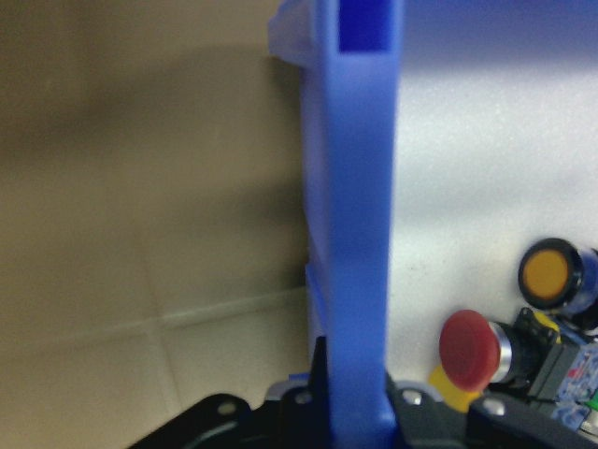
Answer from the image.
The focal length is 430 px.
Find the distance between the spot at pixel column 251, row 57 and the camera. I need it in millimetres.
About 229 millimetres

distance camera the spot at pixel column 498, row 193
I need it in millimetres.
About 292 millimetres

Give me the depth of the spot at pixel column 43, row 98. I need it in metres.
About 0.214 metres

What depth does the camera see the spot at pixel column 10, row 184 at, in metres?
About 0.224 metres

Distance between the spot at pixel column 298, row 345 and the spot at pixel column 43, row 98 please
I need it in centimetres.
About 21.1 centimetres

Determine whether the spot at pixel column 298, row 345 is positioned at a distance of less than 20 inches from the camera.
Yes

